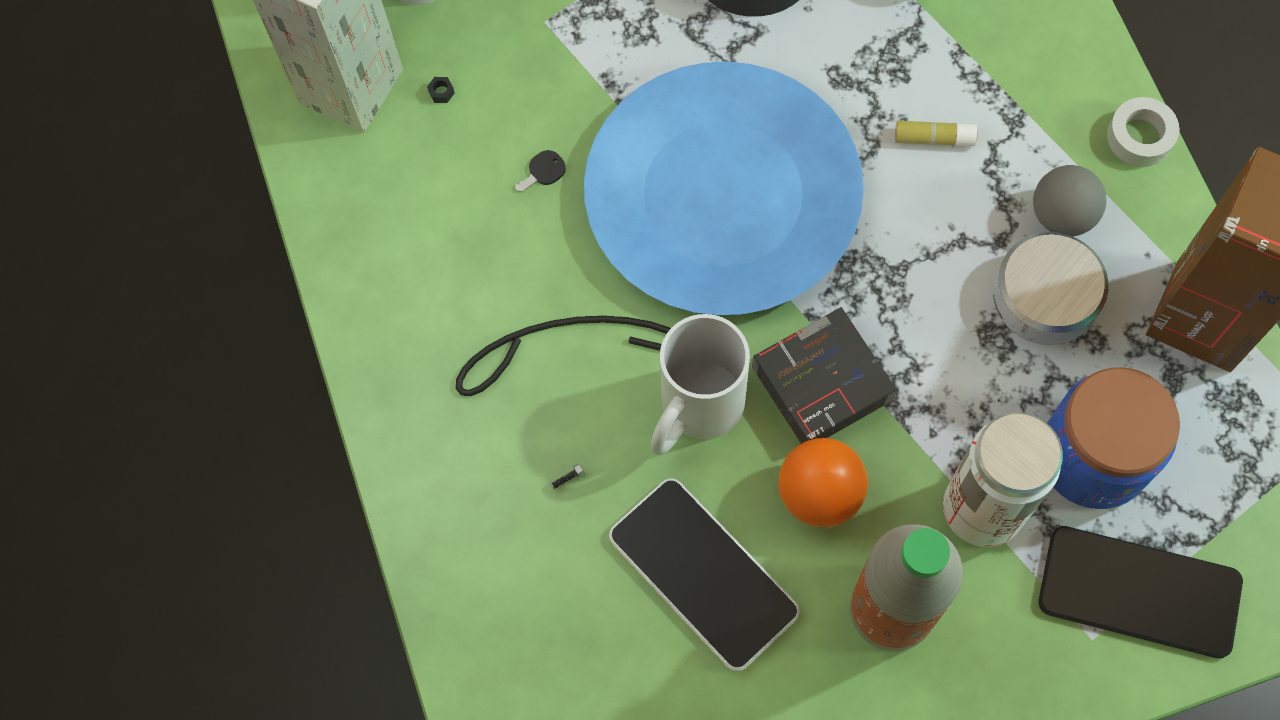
Before the grasp: does the phone seen at x=1141, y=592 fit within a 0.047 meters grip aperture? Yes or no? no
How long is the phone seen at x=1141, y=592 in m? 0.14 meters
How broad is the can seen at x=1050, y=288 in m? 0.08 meters
dist the can seen at x=1050, y=288 to the phone seen at x=1141, y=592 in m? 0.24 meters
What's the z-distance of the phone seen at x=1141, y=592 from the camera in m? 1.26 meters
